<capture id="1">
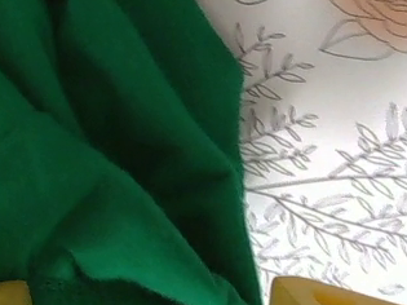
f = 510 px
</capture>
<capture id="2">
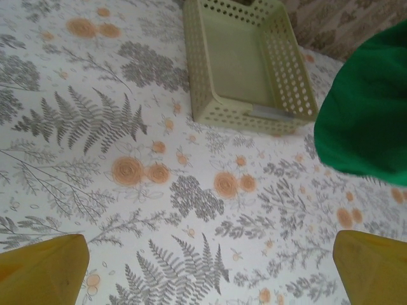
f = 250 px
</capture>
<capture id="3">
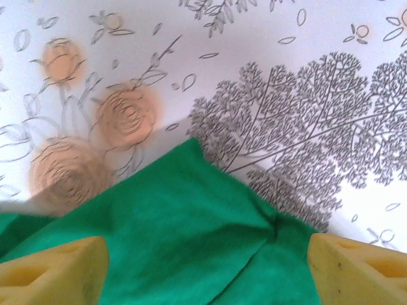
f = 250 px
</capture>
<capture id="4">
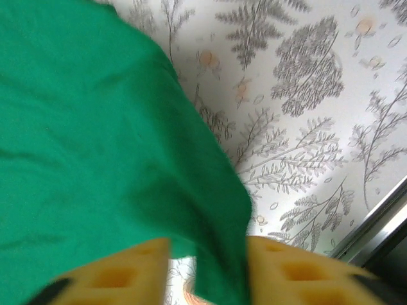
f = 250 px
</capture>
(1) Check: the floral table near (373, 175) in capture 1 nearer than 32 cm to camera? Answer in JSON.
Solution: {"estimate": true}
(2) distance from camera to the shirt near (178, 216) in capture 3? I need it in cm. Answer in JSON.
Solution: {"estimate_cm": 11}
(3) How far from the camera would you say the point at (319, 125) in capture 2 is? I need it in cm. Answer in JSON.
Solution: {"estimate_cm": 23}
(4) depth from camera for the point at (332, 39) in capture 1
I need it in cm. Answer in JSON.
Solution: {"estimate_cm": 12}
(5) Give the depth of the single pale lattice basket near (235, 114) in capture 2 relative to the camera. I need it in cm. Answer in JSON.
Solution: {"estimate_cm": 37}
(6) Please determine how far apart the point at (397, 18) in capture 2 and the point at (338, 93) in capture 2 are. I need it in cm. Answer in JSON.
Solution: {"estimate_cm": 63}
